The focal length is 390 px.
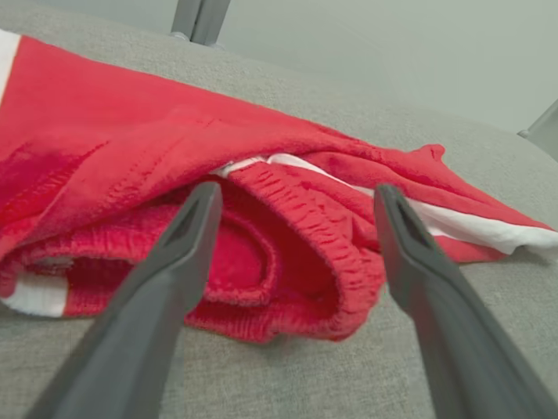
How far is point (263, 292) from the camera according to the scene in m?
0.143

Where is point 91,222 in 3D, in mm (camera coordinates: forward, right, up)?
(120, -58, -4)

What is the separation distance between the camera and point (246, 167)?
0.149 metres

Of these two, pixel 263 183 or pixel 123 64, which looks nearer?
pixel 263 183

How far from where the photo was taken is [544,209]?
1.234ft

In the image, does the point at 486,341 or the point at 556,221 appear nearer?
the point at 486,341

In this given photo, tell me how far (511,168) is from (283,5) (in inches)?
16.59

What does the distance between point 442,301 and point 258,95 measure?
0.801ft

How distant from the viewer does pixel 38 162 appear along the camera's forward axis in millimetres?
114

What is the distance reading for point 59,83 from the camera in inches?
6.81

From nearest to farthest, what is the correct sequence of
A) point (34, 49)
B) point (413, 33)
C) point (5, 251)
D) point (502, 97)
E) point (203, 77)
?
1. point (5, 251)
2. point (34, 49)
3. point (203, 77)
4. point (413, 33)
5. point (502, 97)

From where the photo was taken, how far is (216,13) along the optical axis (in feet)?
1.899

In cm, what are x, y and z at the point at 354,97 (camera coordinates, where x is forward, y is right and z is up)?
(37.9, 7.8, 11.4)

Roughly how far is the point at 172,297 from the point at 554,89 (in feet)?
3.903

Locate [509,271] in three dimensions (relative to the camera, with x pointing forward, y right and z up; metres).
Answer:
(0.266, 0.161, -0.043)

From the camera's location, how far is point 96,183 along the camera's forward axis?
4.56 inches

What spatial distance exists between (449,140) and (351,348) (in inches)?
11.69

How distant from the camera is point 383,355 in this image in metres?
0.179

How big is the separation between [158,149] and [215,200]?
4.4 cm

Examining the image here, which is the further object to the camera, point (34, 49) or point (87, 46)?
point (87, 46)

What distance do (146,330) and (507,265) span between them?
275 mm

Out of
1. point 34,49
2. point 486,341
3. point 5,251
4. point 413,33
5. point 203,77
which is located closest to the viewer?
point 486,341

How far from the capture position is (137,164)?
0.123m
